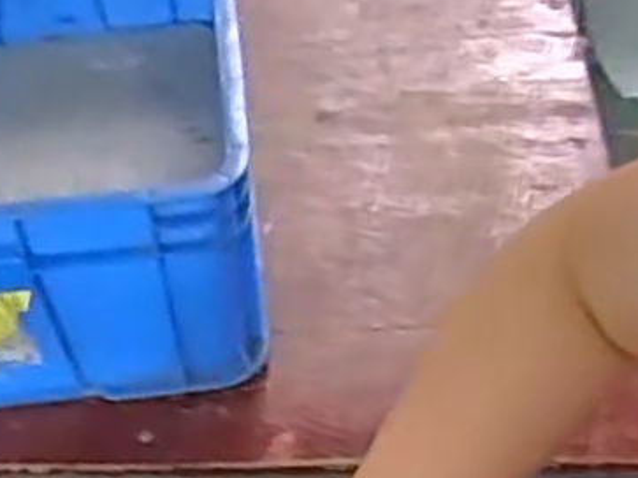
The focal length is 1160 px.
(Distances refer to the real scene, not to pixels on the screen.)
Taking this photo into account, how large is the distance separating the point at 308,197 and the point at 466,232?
0.150m

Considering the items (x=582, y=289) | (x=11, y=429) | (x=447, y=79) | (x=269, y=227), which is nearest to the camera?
(x=582, y=289)

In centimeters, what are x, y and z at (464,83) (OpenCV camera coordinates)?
(15.3, -16.3, 123.8)

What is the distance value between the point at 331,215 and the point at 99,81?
34.8 centimetres

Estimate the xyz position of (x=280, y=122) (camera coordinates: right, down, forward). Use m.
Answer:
(-0.040, -0.119, 1.192)

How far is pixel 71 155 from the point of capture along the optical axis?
1162mm

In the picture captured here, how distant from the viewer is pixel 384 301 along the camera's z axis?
981 millimetres

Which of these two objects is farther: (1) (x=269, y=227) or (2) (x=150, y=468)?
(1) (x=269, y=227)

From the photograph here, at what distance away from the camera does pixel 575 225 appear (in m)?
0.462

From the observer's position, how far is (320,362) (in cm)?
92.9

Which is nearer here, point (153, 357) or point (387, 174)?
point (153, 357)

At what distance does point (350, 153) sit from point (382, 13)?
29.4 centimetres

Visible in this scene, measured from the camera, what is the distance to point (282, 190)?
1.085 metres

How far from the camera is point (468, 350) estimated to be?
0.472 m

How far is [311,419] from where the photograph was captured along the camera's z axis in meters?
0.885

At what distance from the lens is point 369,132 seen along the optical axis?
1181 millimetres

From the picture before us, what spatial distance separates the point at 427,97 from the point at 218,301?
0.421 metres

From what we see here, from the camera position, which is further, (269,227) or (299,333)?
(269,227)

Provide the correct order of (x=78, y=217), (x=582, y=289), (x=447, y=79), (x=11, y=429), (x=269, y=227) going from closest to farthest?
(x=582, y=289) → (x=78, y=217) → (x=11, y=429) → (x=269, y=227) → (x=447, y=79)

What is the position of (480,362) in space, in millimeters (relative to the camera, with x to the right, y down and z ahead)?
(66, 51, 473)

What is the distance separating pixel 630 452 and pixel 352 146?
1.491ft

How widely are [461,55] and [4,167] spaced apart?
50.2cm

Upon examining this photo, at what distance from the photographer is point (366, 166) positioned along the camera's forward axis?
1128mm
